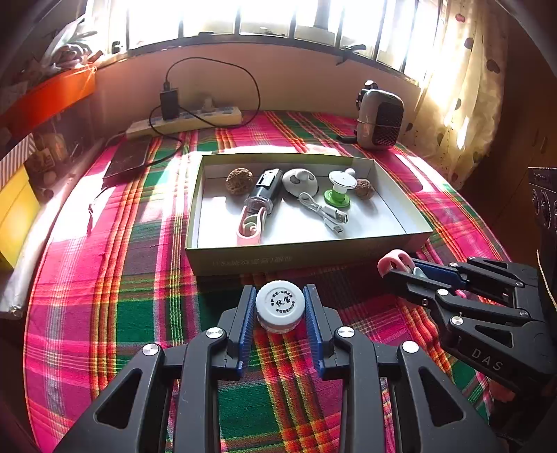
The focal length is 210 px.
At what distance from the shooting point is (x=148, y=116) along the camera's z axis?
41.1cm

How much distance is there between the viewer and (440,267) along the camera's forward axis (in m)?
0.125

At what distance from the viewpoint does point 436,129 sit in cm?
57.0

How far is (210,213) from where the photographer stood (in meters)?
0.217

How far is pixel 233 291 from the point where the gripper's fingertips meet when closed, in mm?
51

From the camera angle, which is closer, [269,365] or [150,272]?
[269,365]

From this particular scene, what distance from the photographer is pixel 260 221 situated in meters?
0.197

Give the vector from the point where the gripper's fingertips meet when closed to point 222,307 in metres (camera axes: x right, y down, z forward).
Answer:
(-0.042, 0.020, 0.025)

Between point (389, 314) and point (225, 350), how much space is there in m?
0.151

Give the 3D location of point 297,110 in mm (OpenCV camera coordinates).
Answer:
(55, -364, 542)

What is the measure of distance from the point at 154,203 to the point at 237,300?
0.522 ft

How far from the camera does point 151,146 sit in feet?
1.088

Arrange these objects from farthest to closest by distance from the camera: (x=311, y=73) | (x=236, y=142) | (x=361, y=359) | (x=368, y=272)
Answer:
(x=311, y=73), (x=236, y=142), (x=368, y=272), (x=361, y=359)

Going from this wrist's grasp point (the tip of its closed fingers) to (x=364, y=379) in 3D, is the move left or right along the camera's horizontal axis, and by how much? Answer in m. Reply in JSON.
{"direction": "right", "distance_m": 0.027}

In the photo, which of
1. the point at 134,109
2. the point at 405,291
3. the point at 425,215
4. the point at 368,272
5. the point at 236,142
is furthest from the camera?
the point at 134,109

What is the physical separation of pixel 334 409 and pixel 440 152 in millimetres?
918

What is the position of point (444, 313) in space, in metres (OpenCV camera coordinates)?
(0.092, 0.042, 0.087)

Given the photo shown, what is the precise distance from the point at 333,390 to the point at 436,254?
209 mm

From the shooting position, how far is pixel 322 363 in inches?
2.68

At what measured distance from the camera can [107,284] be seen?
0.148m

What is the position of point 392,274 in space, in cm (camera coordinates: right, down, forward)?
(8.1, 2.7, 13.6)

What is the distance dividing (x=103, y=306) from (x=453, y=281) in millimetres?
284

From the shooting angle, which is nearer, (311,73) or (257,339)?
(257,339)

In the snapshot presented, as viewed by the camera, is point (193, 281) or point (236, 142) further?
point (236, 142)

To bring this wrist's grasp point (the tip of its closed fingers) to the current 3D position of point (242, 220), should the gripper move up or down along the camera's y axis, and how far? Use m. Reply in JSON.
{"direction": "up", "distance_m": 0.049}

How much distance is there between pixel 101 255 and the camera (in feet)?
0.546

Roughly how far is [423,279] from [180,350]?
0.475 ft
